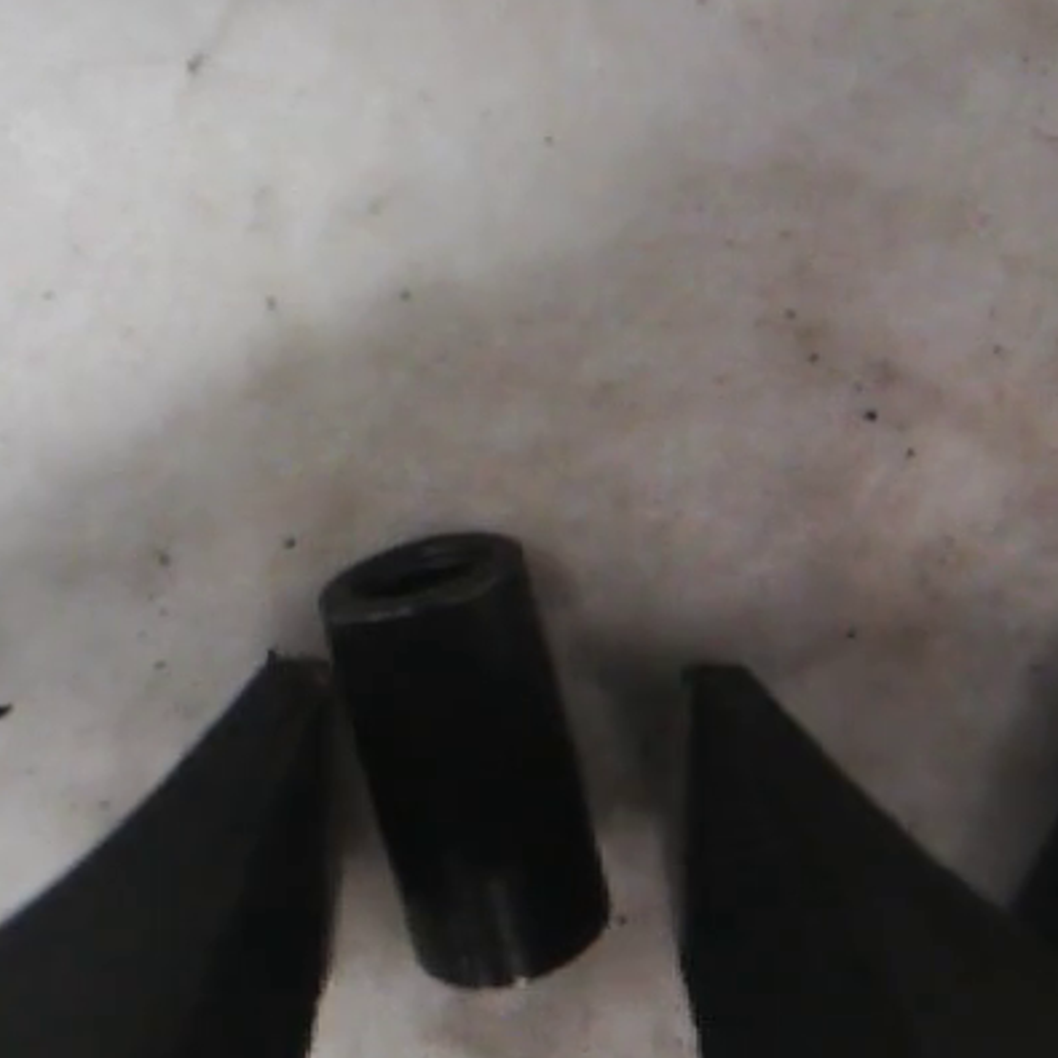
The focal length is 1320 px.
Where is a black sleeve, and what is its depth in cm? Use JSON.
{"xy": [459, 762], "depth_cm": 10.5}
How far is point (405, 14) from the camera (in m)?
0.110
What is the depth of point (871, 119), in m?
0.113
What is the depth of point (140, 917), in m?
0.075
